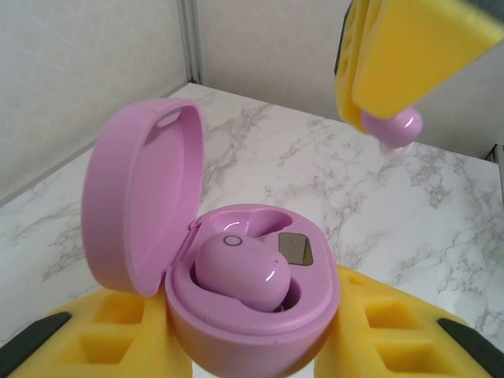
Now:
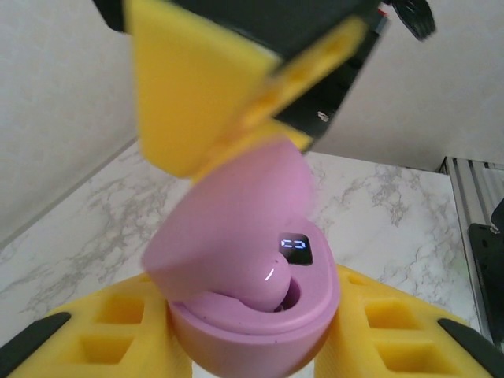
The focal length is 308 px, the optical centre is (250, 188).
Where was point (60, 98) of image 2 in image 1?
[99, 41]
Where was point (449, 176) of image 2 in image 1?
[497, 165]
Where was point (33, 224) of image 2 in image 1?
[64, 166]
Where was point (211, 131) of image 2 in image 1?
moved
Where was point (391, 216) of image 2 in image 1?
[430, 197]
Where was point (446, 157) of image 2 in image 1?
[496, 144]
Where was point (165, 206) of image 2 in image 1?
hidden
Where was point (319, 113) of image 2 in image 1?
moved
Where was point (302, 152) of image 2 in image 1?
moved
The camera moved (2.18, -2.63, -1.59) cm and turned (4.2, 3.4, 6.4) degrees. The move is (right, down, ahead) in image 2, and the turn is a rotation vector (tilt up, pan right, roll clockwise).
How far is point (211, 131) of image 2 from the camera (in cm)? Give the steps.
Match in image 1: it moved, so can't triangulate
Estimated depth ≈ 6.7 cm
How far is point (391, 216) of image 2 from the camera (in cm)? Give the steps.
Match in image 1: (430, 197)
Lens distortion: small
With the camera's turn undone = (430, 197) rotated by (-4.2, -3.4, -6.4) degrees = (408, 200)
Disparity in x = 408 - 391 = 17 px
Pixels from centre = 408 - 250 = 158 px
Depth = (focal length × move right - pixels from centre × move ahead) / disparity = (308 × 2.18 - 158 × (-1.59)) / 17 = (671.44 - (-251.22)) / 17 = 922.66 / 17 = 54.3 cm
